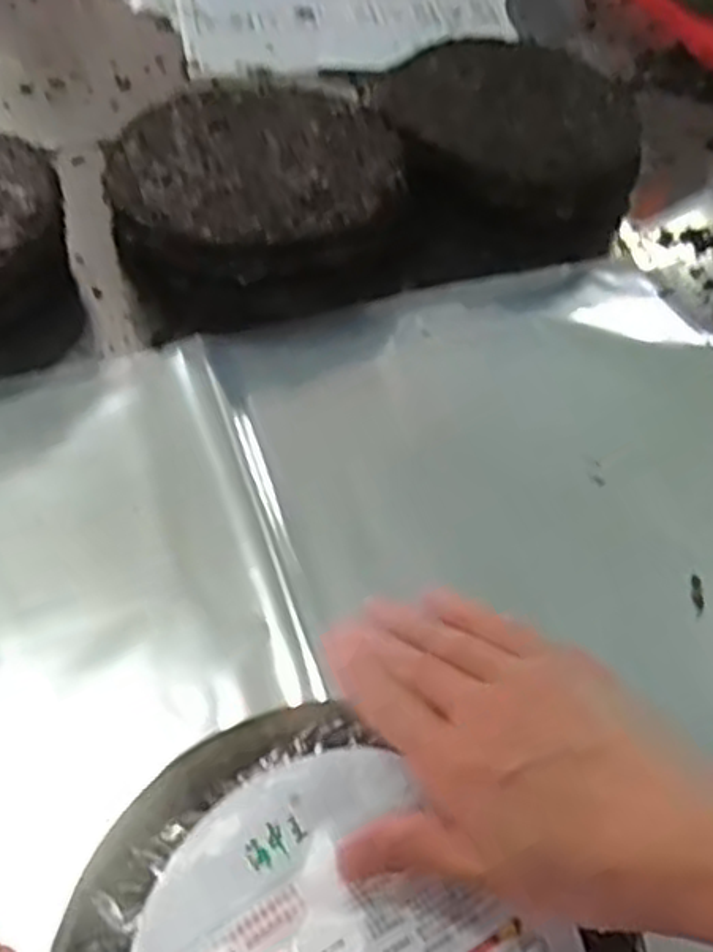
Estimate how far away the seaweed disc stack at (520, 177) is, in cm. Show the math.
Opposite edges: (368, 103), (635, 103)
Physical size ≈ 21.2 cm
Apparent size = 635 - 368 = 267 px
Focal length ≈ 990 px
Distance = focal length · physical size / apparent size = 990 · 21.2 / 267 = 78.6 cm
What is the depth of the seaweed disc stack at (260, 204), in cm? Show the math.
Opposite edges: (109, 204), (415, 204)
Physical size ≈ 22.2 cm
Apparent size = 415 - 109 = 306 px
Distance = focal length · physical size / apparent size = 990 · 22.2 / 306 = 71.8 cm
